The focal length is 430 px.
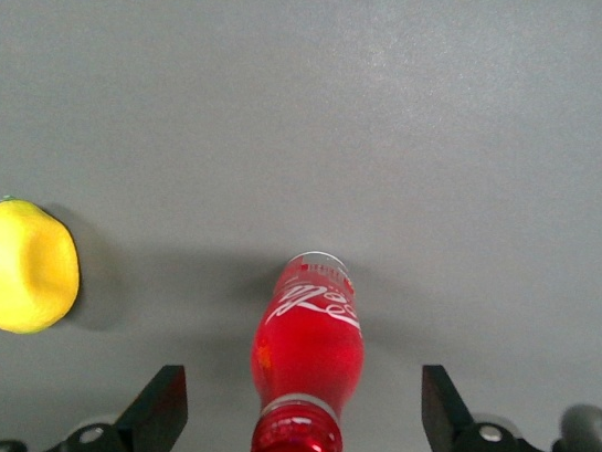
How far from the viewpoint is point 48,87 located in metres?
0.284

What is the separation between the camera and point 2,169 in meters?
0.294

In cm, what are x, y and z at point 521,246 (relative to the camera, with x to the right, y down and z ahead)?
(15.3, 1.5, 28.5)

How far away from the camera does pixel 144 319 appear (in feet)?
1.002

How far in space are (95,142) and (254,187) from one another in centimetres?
10.9

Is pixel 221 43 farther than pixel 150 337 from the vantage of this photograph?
No

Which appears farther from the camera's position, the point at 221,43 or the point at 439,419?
the point at 221,43

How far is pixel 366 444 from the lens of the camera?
0.313 metres

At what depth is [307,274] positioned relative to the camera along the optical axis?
230mm

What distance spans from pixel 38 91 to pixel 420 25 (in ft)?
0.822

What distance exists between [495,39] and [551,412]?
270 millimetres

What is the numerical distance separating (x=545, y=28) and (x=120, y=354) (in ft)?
1.191

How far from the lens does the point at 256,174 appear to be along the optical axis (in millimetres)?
286

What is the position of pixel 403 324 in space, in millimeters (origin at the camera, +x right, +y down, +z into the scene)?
(73, 70, 298)

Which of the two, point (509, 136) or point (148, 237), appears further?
point (148, 237)

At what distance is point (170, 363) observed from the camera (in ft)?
1.016

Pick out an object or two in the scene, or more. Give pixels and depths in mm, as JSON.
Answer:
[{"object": "coke bottle", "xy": [304, 389], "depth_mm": 141}, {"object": "lemon", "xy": [19, 265], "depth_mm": 256}]

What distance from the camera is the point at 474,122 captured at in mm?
274
